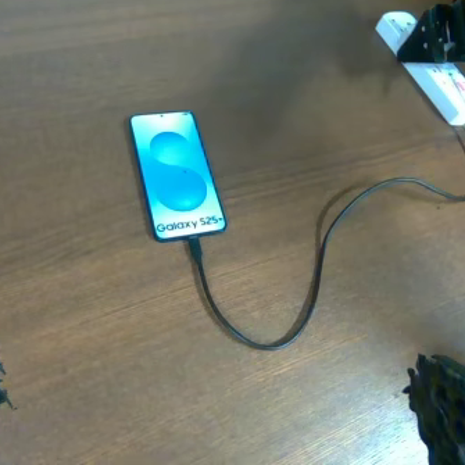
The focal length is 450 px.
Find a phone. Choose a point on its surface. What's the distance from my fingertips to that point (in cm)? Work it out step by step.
Where the fingertips would meet: pixel (208, 375), depth ≈ 9.5 cm
Phone: pixel (186, 210), depth ≈ 46.4 cm
Ahead = object depth − fingertip depth = 46.4 − 9.5 = 36.9 cm
Right of the fingertips ≈ -2.6 cm
Down from the fingertips ≈ -4.0 cm
Straight-line distance = √(ahead² + right² + down²) = √(36.9² + (-2.6)² + (-4.0)²) = 37.2 cm
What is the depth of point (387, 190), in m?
0.546
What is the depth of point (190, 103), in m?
0.551
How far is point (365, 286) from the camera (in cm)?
47.4
